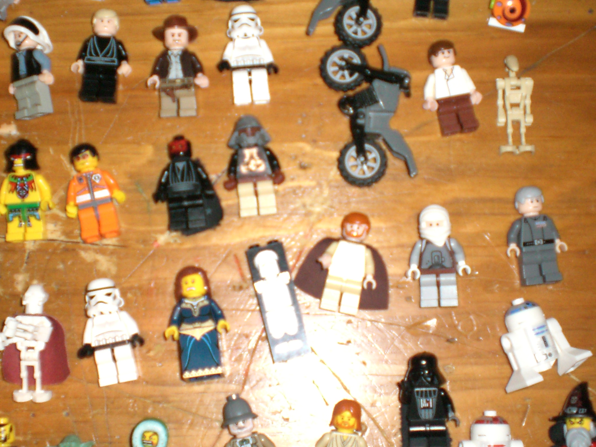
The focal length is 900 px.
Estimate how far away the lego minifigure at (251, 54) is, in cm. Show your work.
Edge pixels: (234, 7), (268, 102)
Physical size ≈ 4.4 cm
Size in pixels = √((268 − 234)² + (102 − 7)²) = 101 px
Depth = focal length × physical size ÷ size in pixels = 900 × 4.4 ÷ 101 = 39.2 cm
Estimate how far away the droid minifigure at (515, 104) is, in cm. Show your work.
Edge pixels: (513, 55), (515, 154)
Physical size ≈ 4.3 cm
Size in pixels = √((515 − 513)² + (154 − 55)²) = 99 px
Depth = focal length × physical size ÷ size in pixels = 900 × 4.3 ÷ 99 = 39.1 cm
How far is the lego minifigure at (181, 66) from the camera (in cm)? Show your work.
Edge pixels: (169, 15), (193, 115)
Physical size ≈ 4.6 cm
Size in pixels = √((193 − 169)² + (115 − 15)²) = 103 px
Depth = focal length × physical size ÷ size in pixels = 900 × 4.6 ÷ 103 = 40.2 cm
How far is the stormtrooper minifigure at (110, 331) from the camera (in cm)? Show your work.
Edge pixels: (113, 281), (99, 385)
Physical size ≈ 4.3 cm
Size in pixels = √((113 − 99)² + (385 − 281)²) = 105 px
Depth = focal length × physical size ÷ size in pixels = 900 × 4.3 ÷ 105 = 36.9 cm
